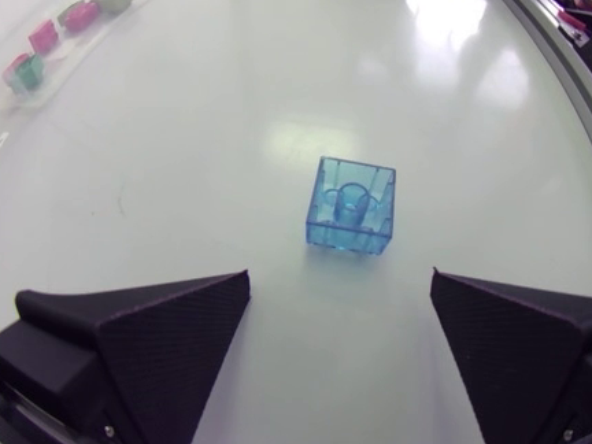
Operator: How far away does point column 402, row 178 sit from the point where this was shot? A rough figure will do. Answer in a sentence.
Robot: It's 15cm away.
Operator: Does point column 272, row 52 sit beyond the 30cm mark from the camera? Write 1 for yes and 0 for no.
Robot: 0
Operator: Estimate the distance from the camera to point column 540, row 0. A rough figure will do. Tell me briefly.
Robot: 23cm.
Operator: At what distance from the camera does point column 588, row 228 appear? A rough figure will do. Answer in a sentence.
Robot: The depth is 13cm.
